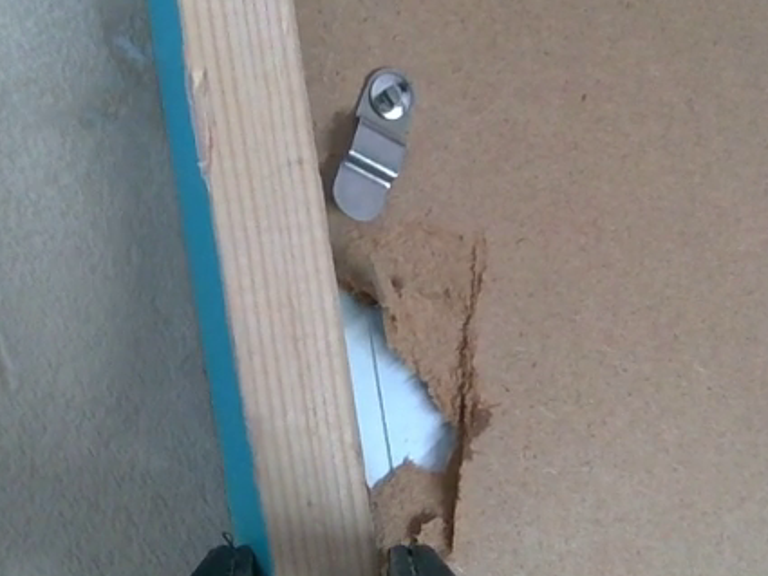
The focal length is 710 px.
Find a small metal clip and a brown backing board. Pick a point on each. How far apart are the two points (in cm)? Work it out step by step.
Small metal clip: at (373, 163), depth ≈ 10.8 cm
Brown backing board: at (626, 255), depth ≈ 12.6 cm
Offset in the image plane ≈ 4.9 cm
Depth offset = 12.6 - 10.8 = 1.8 cm
Distance = √(offset in the image plane² + depth offset²) = √(4.9² + 1.8²) = 5.2 cm
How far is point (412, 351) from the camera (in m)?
0.115
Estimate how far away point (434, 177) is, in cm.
11.5
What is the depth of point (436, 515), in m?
0.116
